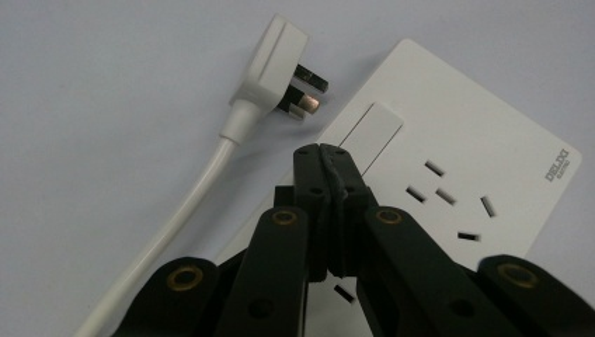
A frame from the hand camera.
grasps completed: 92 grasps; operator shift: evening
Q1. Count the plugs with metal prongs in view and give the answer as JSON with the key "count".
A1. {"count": 1}

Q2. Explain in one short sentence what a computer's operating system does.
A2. It manages the computer's hardware and lets other programs run.

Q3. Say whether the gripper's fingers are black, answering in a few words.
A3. Yes, they are black.

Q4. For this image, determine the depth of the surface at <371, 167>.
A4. In this image, the depth of the surface at <371, 167> is roughly 4.5 inches.

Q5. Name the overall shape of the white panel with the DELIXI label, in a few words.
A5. Rectangle with rounded corners

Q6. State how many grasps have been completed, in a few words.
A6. 92 grasps

